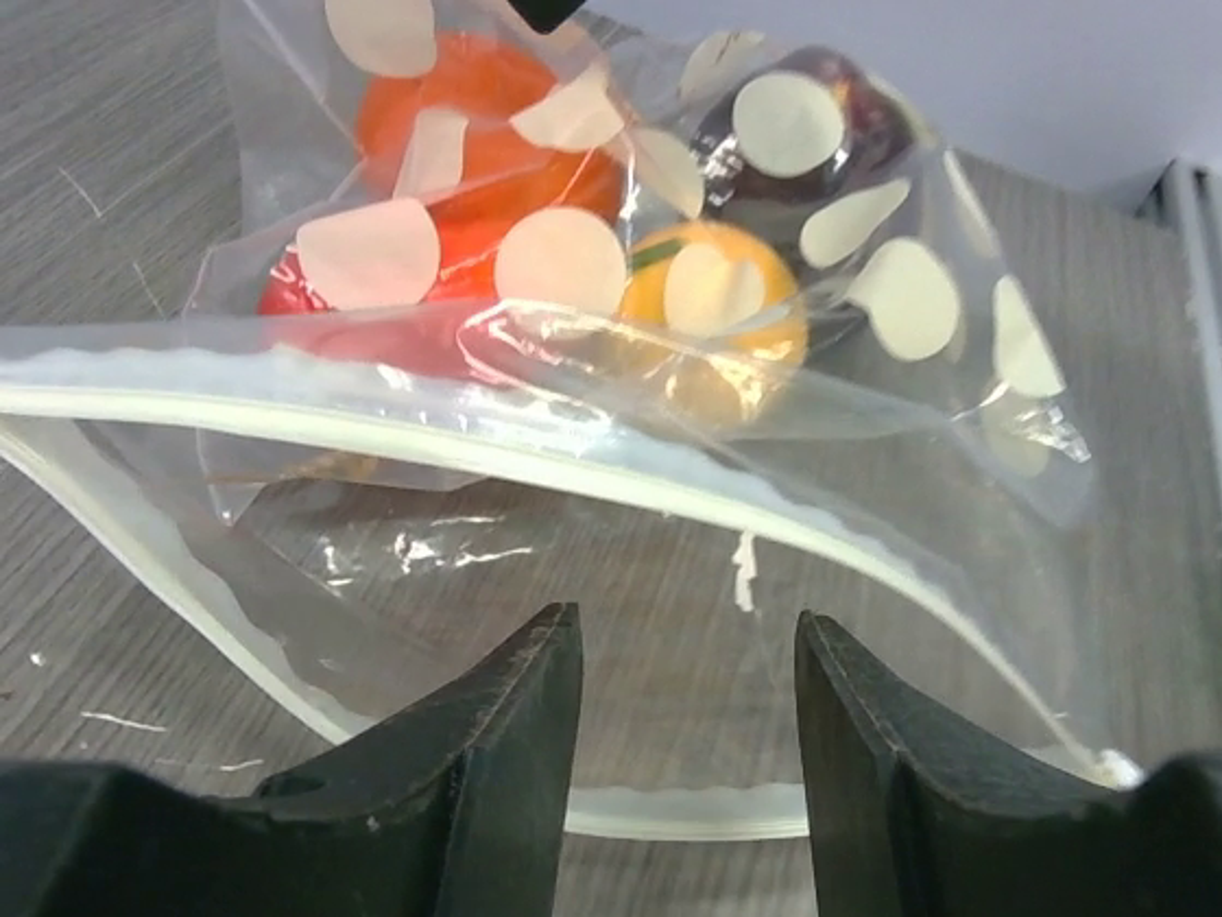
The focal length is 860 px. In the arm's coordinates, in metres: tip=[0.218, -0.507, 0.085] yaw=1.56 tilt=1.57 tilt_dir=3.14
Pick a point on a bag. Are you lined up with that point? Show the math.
Bag: at (540, 304)
Going straight down, the gripper lands at: (635, 773)
Error right in the image ≈ -0.035 m
Error up in the image ≈ 0.069 m
Image right, in the arm's axes = (cos(yaw), sin(yaw)) = (cos(1.56), sin(1.56)) = (0.011, 1.000)
Image up, in the arm's axes = (-sin(yaw), cos(yaw)) = (-1.000, 0.011)
Move = error right × image right + error up × image up = -0.035 × (0.011, 1.000) + 0.069 × (-1.000, 0.011) = (-0.069, -0.034) m
Goal = tip + move = (0.218, -0.507) + (-0.069, -0.034) = (0.149, -0.541) m
Distance to move = √((-0.069)² + (-0.034)²) = 0.077 m
Lined up (within 0.02 m)? 0.077 ≥ 0.02, so no
